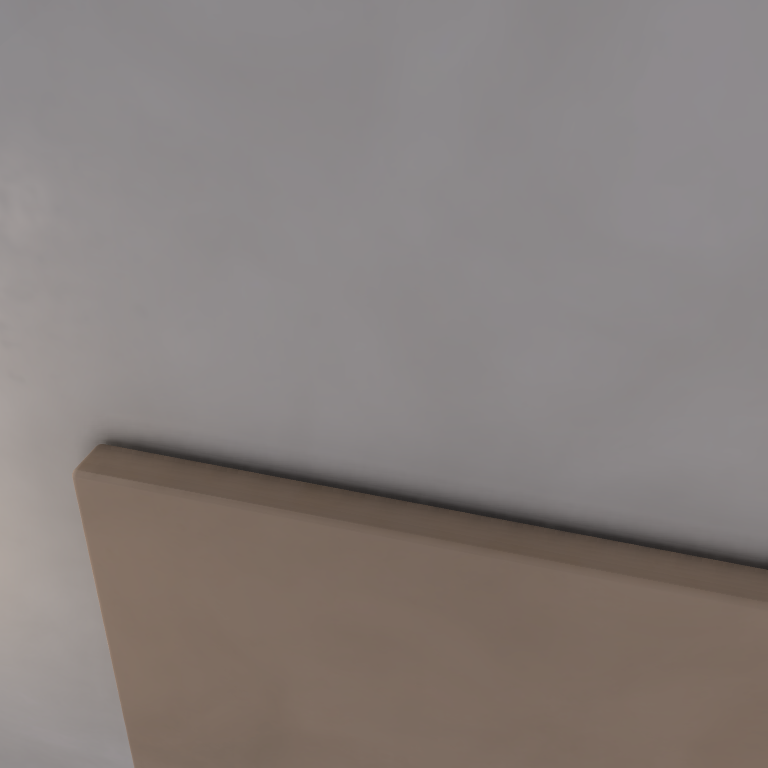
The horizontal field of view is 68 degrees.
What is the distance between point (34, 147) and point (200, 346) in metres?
0.27

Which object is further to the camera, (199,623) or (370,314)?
(199,623)

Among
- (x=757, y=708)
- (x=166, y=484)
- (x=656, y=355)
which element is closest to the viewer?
(x=656, y=355)

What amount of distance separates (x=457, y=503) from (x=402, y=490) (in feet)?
0.25

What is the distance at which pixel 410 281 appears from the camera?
2.034 feet

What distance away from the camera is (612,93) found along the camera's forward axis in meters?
0.51

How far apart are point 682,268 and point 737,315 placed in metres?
0.08

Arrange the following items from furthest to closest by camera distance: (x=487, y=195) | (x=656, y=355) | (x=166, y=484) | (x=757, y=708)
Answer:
(x=757, y=708), (x=166, y=484), (x=656, y=355), (x=487, y=195)

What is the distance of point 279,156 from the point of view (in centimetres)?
57.1

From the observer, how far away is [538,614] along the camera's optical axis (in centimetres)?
75.4

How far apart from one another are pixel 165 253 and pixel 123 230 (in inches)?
1.98

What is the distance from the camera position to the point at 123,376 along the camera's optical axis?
2.422 ft

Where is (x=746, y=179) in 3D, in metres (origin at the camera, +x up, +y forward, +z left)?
(0.188, 0.526, -0.333)

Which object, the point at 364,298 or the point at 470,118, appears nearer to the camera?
the point at 470,118

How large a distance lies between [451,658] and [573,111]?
0.72 meters

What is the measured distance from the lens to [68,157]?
0.60 metres

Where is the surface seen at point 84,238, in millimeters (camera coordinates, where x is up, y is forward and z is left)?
(164, 645, 338)

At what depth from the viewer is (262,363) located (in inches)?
27.54

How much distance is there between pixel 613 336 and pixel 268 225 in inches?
15.35

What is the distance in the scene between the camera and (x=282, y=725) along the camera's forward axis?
38.74 inches

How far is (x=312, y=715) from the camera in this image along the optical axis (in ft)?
3.13

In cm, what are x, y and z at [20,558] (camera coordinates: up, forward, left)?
(-29.4, 96.5, 61.2)

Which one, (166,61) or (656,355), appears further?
(656,355)
